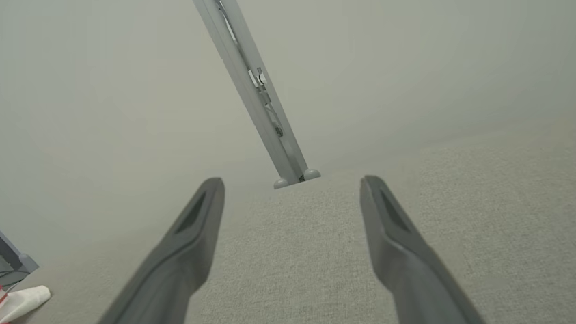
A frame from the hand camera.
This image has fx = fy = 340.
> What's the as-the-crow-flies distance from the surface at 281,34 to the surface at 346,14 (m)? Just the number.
0.126
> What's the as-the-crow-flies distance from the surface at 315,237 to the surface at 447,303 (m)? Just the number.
0.289
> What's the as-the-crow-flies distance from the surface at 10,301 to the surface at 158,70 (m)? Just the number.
0.462
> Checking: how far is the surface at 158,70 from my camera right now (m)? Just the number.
0.698
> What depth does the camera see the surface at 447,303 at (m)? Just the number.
0.065
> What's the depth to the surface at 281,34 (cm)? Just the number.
63.5
